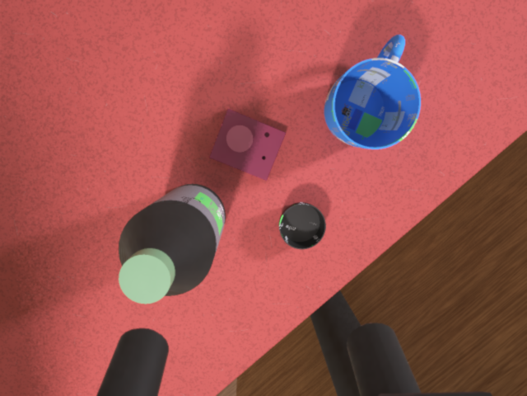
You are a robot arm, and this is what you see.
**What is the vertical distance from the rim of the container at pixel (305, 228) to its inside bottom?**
About 0.019 m

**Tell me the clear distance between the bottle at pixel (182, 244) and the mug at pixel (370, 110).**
About 0.131 m

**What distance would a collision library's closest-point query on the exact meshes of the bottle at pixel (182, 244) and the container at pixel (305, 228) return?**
About 0.057 m

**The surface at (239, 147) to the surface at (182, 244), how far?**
About 0.157 m

